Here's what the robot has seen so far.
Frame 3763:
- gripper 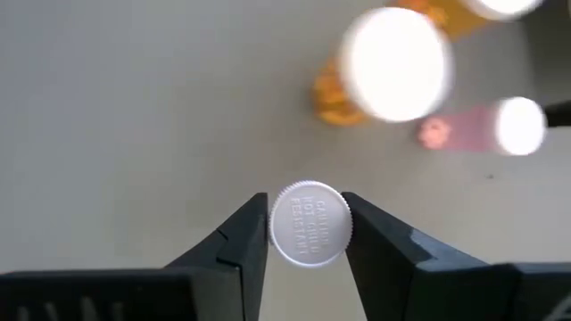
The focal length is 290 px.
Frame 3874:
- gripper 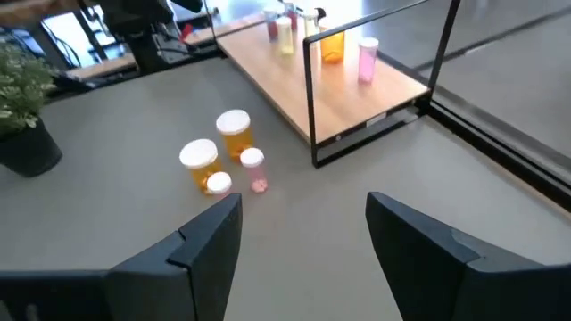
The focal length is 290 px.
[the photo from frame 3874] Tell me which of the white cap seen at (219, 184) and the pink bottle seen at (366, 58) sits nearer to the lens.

It looks like the white cap is nearer.

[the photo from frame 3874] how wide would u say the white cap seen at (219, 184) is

The white cap seen at (219, 184): about 2.6 cm.

